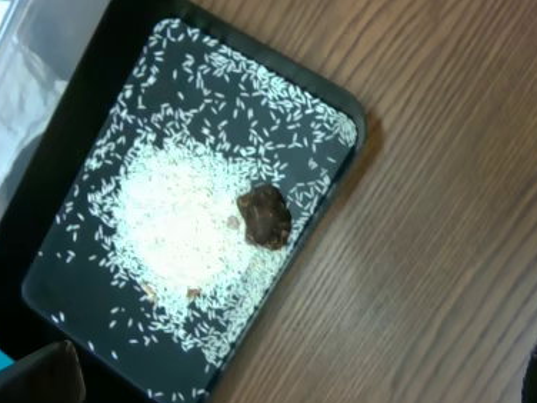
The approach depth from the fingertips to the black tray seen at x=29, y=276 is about 227 mm.
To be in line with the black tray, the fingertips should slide 212 mm to the left.
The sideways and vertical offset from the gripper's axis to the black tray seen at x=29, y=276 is 212 mm to the left and 133 mm down.
